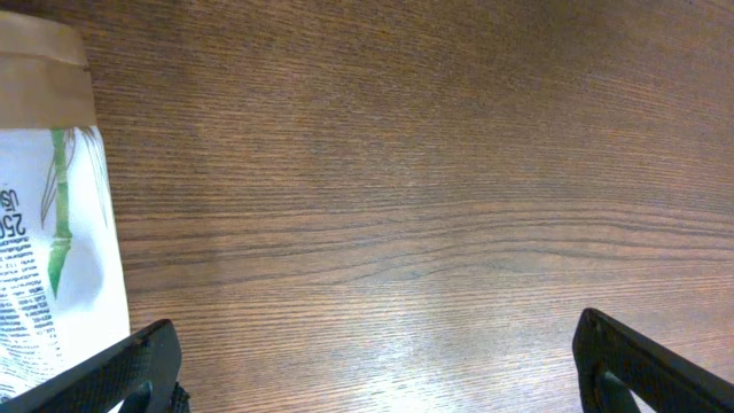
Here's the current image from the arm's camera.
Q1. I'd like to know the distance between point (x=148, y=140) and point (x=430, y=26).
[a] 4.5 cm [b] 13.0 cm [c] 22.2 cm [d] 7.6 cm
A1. [b]

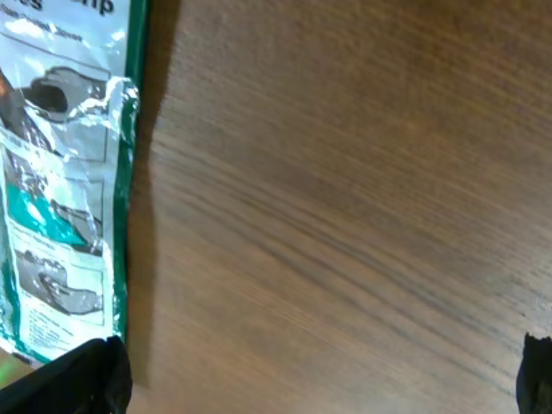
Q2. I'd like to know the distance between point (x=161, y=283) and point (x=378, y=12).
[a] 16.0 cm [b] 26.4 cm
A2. [a]

